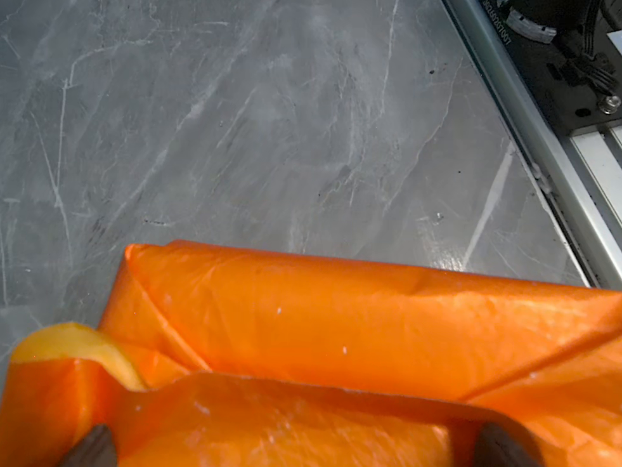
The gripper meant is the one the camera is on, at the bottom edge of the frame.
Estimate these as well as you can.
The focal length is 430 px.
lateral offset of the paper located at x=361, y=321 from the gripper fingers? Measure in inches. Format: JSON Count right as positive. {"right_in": 0.6}
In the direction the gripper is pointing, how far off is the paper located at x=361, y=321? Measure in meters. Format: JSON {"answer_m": 0.022}
